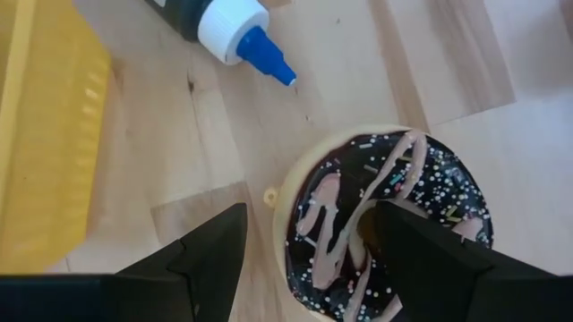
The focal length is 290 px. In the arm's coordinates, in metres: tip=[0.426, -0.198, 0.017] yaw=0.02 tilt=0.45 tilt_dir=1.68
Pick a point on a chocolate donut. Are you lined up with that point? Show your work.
Chocolate donut: pixel (356, 165)
Spot straight below the gripper: (315, 214)
Gap right in the picture ≈ 0.014 m
Gap up in the picture ≈ 0.018 m
Picture right, in the arm's axes = (cos(yaw), sin(yaw)) = (cos(0.02), sin(0.02)) = (1.000, 0.020)
Picture up, in the arm's axes = (-sin(yaw), cos(yaw)) = (-0.020, 1.000)
Move = gap right × picture right + gap up × picture up = 0.014 × (1.000, 0.020) + 0.018 × (-0.020, 1.000) = (0.014, 0.018) m
Target = tip + move = (0.426, -0.198) + (0.014, 0.018) = (0.440, -0.180) m
Distance to move = √(0.014² + 0.018²) = 0.023 m
Lined up (within 0.02 m)? 0.023 ≥ 0.02, so no
